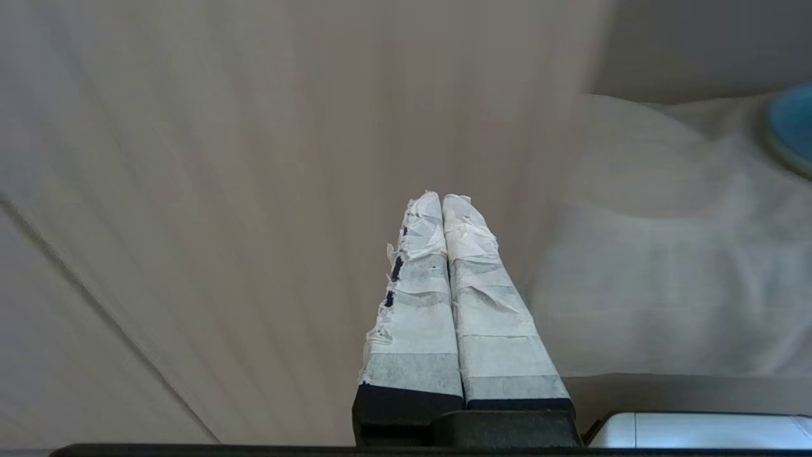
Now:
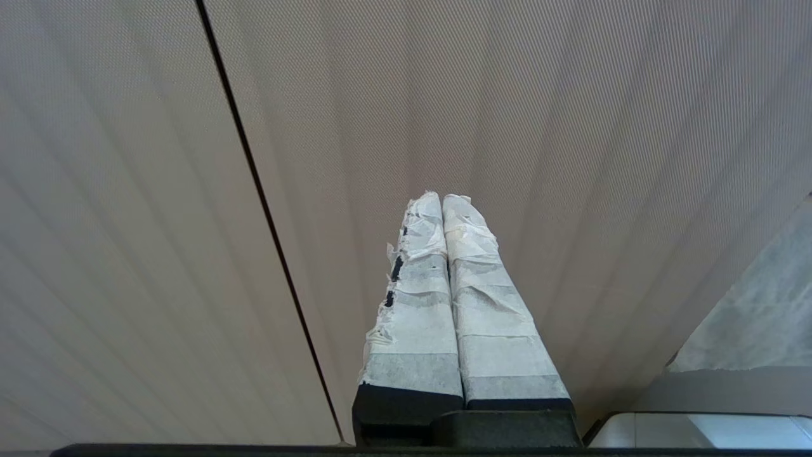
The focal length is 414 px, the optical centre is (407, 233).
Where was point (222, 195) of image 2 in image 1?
out of view
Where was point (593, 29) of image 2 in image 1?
[232, 28]
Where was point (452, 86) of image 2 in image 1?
[118, 88]
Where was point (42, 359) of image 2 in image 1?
out of view
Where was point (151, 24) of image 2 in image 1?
out of view
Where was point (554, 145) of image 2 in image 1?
[258, 148]
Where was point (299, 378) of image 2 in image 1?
[140, 382]
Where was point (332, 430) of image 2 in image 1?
[204, 434]
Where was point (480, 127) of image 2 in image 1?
[171, 130]
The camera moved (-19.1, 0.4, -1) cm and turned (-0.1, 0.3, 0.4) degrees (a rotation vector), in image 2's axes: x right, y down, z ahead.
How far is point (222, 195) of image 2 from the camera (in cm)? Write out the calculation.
In image 1: out of view, so can't triangulate
Estimated depth ≈ 29.5 cm
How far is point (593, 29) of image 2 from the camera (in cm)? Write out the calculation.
In image 1: (232, 28)
Lens distortion: small
Without the rotation = (232, 28) rotated by (0.1, -0.3, -0.4) degrees = (228, 28)
Parallax in x = 228 - 593 = -365 px
Pixels from centre = 228 - 407 = -179 px
Depth = (focal length × move right - pixels from centre × move ahead) / parallax = (414 × (-19.1) - (-179) × (-1)) / (-365) = (-7907.4 - 179) / (-365) = -8086.4 / (-365) = 22.2 cm
